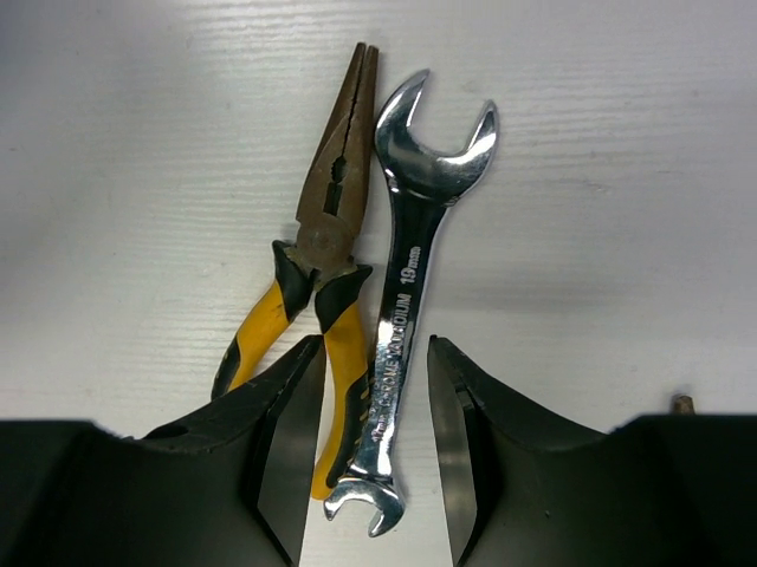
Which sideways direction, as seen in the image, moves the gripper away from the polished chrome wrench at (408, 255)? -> left
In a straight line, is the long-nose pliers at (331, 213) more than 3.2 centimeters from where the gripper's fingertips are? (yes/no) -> yes
